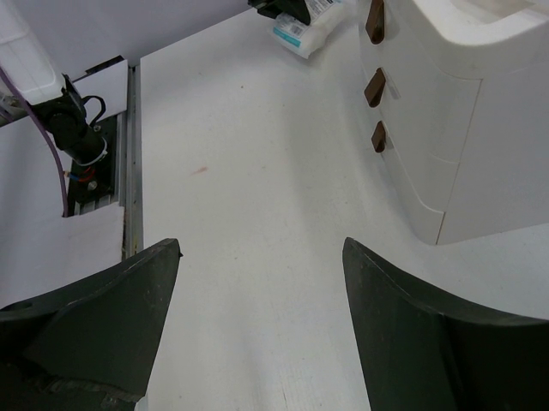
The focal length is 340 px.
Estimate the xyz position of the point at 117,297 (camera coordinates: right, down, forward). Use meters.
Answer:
(-0.043, 0.024, 0.091)

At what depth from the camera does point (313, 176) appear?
467 mm

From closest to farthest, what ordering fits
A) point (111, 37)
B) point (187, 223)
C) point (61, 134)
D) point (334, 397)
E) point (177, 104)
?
point (334, 397) < point (187, 223) < point (61, 134) < point (177, 104) < point (111, 37)

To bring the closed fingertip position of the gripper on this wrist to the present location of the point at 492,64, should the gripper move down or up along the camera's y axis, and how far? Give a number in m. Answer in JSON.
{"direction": "up", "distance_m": 0.095}

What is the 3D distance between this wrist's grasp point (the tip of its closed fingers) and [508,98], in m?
0.176

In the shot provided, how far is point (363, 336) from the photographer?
119 mm

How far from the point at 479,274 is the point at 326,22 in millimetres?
459

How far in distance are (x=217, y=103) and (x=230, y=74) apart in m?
0.078

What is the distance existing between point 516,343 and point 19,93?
61.0 centimetres

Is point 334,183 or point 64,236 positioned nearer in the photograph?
point 334,183

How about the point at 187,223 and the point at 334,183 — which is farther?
the point at 187,223

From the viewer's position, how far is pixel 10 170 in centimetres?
69.4

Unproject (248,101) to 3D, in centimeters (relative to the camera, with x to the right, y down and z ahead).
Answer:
(-4.6, -19.1, 58.6)

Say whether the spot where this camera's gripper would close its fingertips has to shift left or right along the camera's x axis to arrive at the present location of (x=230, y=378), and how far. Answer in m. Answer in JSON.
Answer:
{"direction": "left", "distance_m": 0.042}

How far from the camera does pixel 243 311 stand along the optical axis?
0.397 meters

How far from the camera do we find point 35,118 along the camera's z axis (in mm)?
500

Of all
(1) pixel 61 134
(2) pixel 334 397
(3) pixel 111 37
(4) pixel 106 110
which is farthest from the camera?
(3) pixel 111 37

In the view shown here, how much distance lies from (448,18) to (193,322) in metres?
0.384

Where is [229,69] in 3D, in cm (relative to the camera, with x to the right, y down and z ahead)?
(-8.8, -27.3, 64.8)

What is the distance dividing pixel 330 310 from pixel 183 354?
0.592ft

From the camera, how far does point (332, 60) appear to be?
576 mm

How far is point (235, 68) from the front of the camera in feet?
2.113

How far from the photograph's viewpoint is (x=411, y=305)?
7.9cm

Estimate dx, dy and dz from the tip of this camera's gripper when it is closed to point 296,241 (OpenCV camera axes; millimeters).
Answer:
(33, 22, 275)

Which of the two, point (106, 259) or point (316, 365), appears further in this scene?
point (106, 259)

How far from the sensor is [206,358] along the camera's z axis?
1.253ft

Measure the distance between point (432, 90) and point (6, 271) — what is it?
2.165 ft
